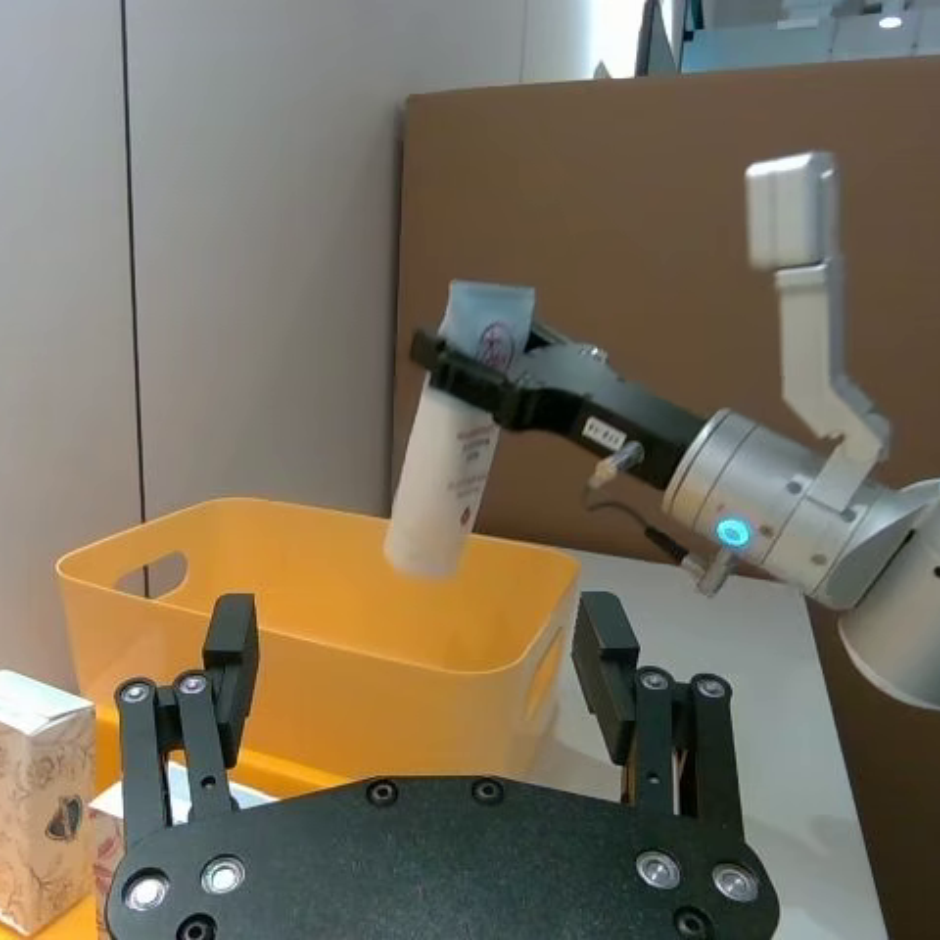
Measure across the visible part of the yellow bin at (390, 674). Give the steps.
Physical size ≈ 29.7 cm
Edge pixels: (64, 596), (552, 680)
Apparent size = √((552 − 64)² + (680 − 596)²) = 495 px
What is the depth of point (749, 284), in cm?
76.9
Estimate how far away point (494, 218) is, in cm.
86.1
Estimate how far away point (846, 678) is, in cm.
81.8
